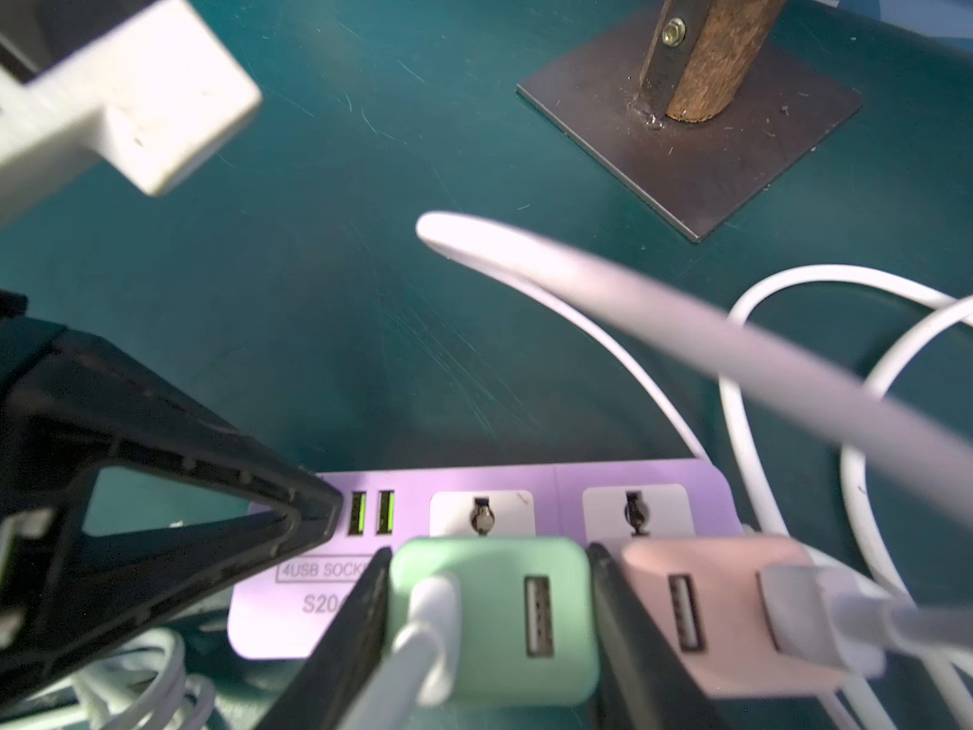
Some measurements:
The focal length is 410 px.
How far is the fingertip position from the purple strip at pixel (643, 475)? 68 millimetres.
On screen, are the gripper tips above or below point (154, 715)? Above.
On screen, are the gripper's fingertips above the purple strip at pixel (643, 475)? No.
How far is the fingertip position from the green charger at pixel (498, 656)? 16 millimetres.
